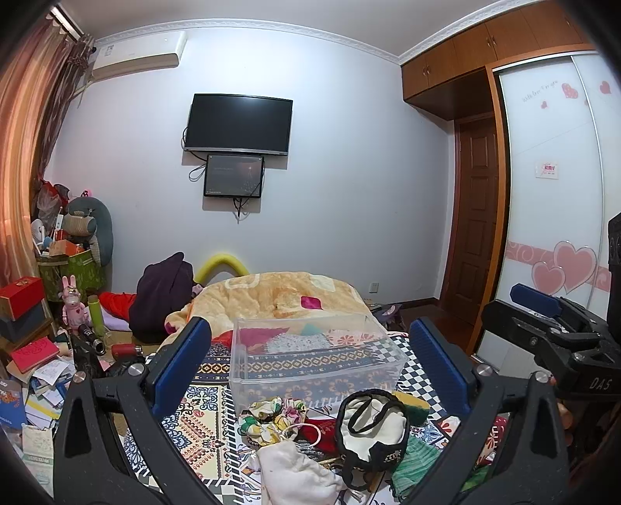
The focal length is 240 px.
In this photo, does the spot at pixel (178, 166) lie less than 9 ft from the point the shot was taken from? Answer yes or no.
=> yes
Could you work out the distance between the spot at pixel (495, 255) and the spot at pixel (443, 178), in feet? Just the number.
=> 4.3
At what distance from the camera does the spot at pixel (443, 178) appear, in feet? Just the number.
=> 7.0
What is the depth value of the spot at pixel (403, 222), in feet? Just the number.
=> 6.8
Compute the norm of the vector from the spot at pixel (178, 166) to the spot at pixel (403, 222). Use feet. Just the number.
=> 6.3
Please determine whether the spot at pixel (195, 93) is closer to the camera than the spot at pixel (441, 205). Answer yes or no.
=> yes
